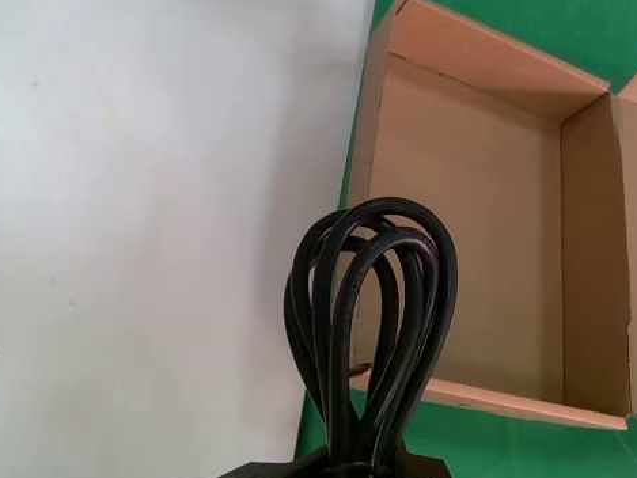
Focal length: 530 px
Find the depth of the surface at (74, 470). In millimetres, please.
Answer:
259 mm
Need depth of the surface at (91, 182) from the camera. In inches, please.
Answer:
12.0 in
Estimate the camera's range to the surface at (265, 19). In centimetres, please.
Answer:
37.7 cm
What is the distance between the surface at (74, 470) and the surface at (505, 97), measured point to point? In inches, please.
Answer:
14.4 in
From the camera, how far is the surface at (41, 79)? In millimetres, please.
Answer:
315 mm
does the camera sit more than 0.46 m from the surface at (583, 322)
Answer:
no
